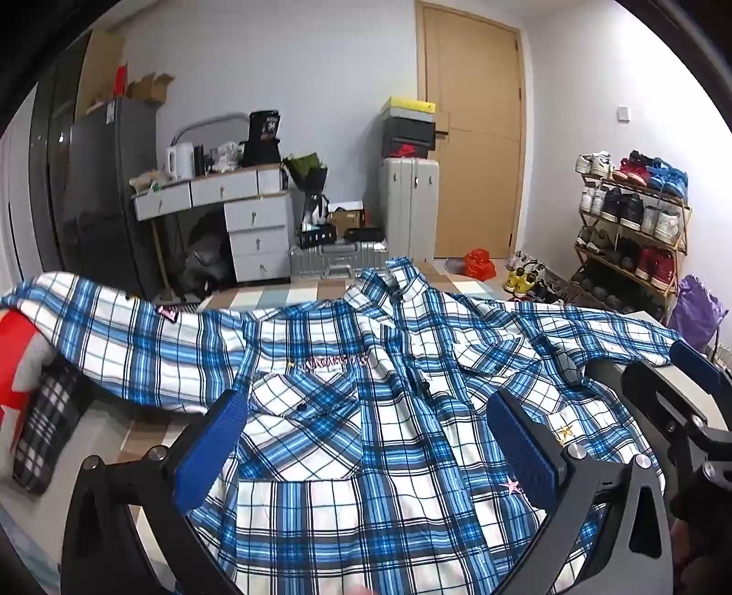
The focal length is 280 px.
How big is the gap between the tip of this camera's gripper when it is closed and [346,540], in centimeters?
16.3

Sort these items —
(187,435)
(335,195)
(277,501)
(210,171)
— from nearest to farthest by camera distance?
(187,435)
(277,501)
(210,171)
(335,195)

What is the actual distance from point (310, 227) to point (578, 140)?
177.4 centimetres

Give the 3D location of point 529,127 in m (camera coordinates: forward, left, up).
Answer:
(1.553, -1.258, 1.423)

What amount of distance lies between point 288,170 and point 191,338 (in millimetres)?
1335

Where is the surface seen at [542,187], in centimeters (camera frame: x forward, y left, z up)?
(165.7, -132.4, 93.4)

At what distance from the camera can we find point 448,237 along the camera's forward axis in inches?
77.30

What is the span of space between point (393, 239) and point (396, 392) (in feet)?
3.978

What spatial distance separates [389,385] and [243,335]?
220mm

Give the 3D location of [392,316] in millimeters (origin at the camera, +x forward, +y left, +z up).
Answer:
(484, -47, -7)

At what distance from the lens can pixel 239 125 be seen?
51.18 inches

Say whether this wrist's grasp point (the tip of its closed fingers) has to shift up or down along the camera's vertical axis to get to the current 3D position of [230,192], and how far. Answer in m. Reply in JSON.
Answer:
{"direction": "up", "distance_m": 0.628}

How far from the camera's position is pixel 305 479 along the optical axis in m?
0.231

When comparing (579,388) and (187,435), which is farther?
(579,388)

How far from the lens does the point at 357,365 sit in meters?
0.382

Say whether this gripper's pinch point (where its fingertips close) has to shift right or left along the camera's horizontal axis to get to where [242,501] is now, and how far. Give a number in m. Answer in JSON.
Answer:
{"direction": "left", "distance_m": 0.114}

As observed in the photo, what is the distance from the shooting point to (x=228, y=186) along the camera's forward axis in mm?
1172

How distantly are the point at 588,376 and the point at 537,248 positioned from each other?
1.922m

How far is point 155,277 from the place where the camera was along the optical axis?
1403 millimetres

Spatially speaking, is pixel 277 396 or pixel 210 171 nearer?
pixel 277 396

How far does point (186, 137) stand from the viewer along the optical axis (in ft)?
4.122

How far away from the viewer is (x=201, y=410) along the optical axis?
0.247 meters

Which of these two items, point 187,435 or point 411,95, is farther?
point 411,95

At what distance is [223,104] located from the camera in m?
1.246

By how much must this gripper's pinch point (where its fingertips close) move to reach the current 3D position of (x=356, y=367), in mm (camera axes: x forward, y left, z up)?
(243, 11, -39)

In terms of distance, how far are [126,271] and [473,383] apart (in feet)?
5.975

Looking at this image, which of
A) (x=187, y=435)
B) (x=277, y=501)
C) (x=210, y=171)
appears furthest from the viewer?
(x=210, y=171)
